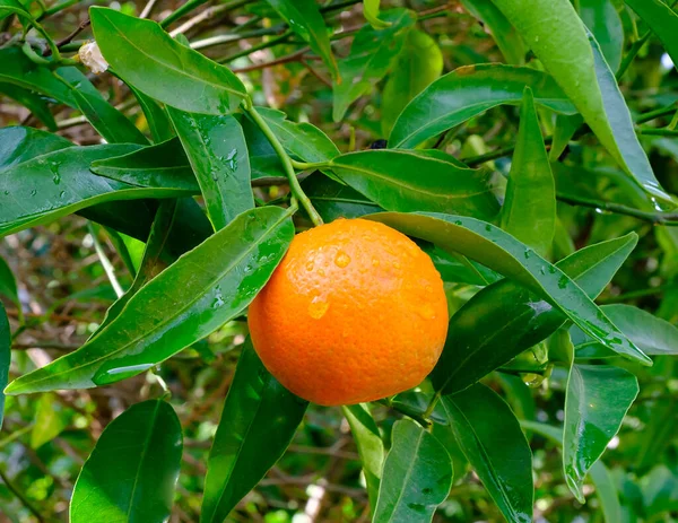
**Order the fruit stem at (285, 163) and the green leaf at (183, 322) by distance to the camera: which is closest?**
green leaf

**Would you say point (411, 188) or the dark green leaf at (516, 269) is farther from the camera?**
point (411, 188)

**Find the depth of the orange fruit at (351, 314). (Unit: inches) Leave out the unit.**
13.9

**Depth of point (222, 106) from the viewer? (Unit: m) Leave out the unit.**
0.381

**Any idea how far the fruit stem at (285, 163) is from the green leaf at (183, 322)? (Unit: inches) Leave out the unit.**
3.2

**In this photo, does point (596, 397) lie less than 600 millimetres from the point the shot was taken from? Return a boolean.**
true

